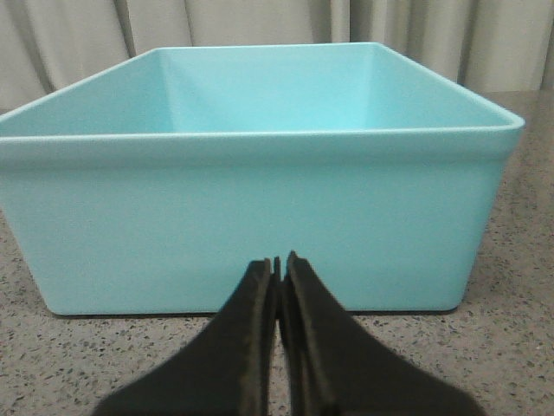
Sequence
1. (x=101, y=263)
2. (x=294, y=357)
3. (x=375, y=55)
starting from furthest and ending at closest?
(x=375, y=55)
(x=101, y=263)
(x=294, y=357)

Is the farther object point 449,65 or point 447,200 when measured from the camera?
point 449,65

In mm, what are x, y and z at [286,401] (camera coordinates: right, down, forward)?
(4, 93, 188)

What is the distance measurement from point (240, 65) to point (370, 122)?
0.154m

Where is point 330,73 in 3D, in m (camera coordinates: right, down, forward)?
(0.057, -0.126, 0.464)

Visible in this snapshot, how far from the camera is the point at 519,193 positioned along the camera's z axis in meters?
0.346

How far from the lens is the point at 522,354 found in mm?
197

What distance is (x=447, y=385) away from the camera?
6.1 cm

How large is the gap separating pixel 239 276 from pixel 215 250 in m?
0.019

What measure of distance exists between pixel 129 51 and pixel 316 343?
25.60 inches

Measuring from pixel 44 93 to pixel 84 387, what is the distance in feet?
1.982

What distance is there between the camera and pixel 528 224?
0.300 metres

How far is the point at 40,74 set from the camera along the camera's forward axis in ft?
2.170

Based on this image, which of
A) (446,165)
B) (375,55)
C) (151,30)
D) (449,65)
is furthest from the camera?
(449,65)

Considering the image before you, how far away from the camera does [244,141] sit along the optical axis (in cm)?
17.5

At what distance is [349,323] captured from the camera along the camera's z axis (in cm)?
8.3

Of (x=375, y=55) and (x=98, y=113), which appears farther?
(x=375, y=55)

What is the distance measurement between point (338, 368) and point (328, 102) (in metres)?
0.433

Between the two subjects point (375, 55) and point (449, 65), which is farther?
point (449, 65)

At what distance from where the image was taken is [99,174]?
183 millimetres

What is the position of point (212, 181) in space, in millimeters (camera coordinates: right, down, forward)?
(-28, -3, 185)

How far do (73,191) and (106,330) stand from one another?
0.257 ft

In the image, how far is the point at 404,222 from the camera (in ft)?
0.637
